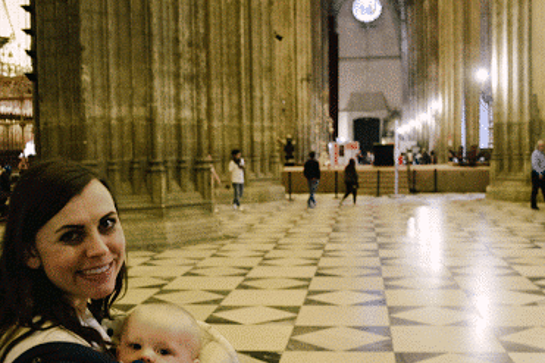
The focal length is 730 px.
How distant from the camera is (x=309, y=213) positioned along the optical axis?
17.7 m

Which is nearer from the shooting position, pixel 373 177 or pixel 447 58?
pixel 373 177

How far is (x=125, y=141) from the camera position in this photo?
37.0ft

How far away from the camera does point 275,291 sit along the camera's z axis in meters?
7.41

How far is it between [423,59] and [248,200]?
99.9 ft

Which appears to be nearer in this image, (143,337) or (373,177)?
(143,337)

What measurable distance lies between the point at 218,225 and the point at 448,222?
5028 mm

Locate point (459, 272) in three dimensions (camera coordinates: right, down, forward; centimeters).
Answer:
(217, 106, 845)

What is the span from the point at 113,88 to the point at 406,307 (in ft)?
20.8

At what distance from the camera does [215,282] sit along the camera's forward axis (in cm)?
799

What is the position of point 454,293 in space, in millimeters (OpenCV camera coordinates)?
(1810, 1111, 7187)

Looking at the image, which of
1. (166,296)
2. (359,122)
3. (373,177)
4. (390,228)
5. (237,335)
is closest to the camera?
(237,335)

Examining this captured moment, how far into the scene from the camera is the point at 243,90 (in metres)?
19.9

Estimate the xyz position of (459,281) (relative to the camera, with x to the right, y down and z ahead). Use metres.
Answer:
(2.03, 1.09, 7.86)

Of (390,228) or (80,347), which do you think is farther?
(390,228)

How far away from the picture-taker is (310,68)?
36.6m

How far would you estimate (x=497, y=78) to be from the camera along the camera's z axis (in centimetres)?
2044

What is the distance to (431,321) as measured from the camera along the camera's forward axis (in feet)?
19.6

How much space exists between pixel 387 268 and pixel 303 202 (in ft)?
43.6

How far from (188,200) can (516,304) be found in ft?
21.8

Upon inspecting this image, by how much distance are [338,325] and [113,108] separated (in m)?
6.41

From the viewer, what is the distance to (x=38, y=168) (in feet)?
4.70

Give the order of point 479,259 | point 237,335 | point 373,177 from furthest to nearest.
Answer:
1. point 373,177
2. point 479,259
3. point 237,335
